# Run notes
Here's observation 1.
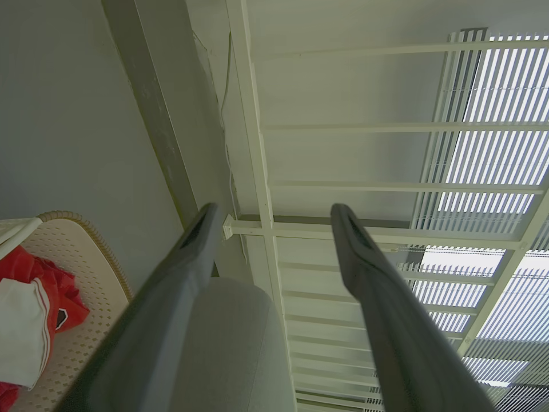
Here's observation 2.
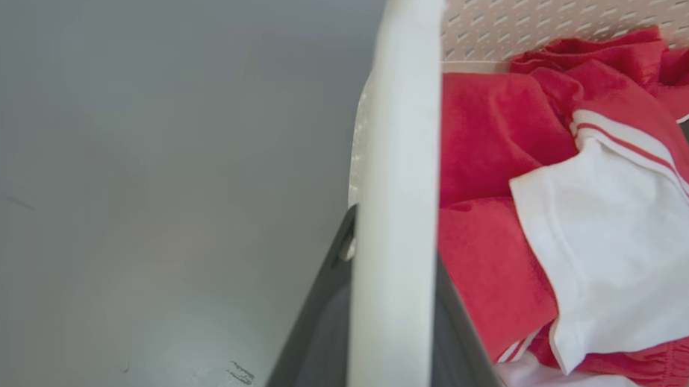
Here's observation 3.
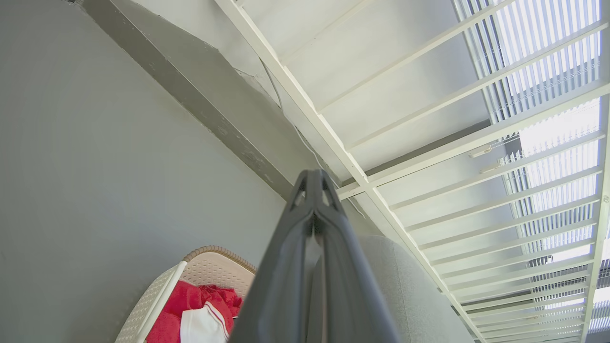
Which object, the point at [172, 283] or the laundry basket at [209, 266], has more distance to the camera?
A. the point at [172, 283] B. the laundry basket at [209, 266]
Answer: B
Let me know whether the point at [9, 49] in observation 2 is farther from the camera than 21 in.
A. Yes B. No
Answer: B
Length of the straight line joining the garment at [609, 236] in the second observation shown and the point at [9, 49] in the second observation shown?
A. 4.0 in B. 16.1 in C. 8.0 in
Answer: B
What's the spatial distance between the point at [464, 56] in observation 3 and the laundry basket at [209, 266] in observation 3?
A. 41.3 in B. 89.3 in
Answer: A
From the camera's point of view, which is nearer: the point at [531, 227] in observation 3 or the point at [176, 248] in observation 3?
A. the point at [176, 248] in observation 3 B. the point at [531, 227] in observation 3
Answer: A
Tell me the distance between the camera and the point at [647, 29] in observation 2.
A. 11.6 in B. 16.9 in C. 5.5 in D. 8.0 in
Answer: D
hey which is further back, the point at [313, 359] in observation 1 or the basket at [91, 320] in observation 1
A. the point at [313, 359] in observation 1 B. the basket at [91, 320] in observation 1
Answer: A
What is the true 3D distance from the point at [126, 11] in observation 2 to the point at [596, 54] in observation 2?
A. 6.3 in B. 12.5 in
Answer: B
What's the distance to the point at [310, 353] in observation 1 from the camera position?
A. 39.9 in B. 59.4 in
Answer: B
